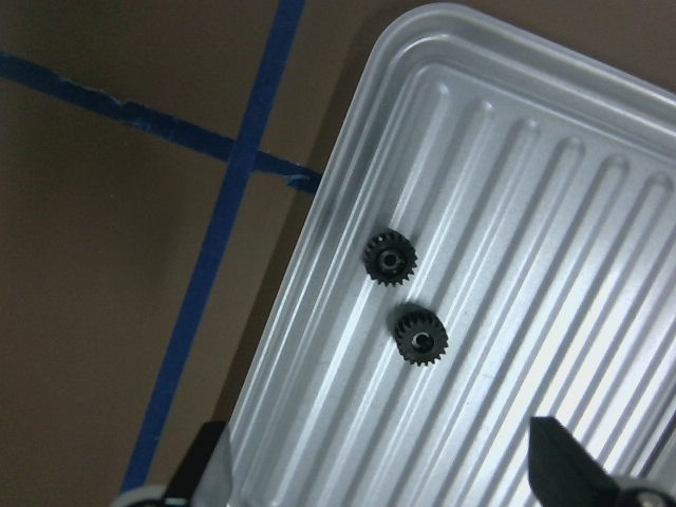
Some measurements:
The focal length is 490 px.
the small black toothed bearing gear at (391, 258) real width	20 mm.
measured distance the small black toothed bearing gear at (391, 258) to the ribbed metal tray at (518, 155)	65 mm.
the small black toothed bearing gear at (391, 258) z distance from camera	195 mm.
